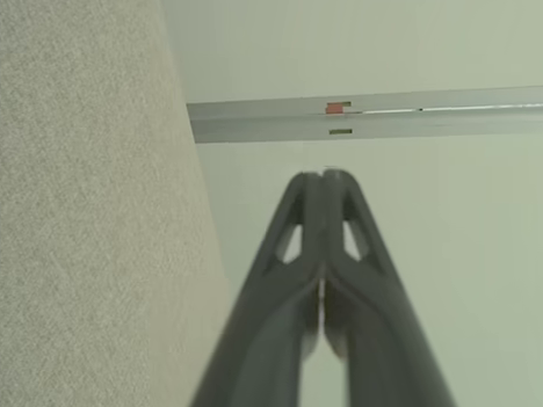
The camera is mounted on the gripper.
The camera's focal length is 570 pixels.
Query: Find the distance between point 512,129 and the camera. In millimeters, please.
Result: around 767 millimeters
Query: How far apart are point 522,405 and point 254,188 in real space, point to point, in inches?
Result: around 26.6 inches
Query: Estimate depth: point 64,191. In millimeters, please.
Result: around 277 millimeters
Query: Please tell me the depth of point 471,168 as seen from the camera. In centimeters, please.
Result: around 82.4 centimeters
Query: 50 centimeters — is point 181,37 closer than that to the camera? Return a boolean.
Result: false
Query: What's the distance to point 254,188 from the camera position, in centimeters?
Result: around 90.5 centimeters
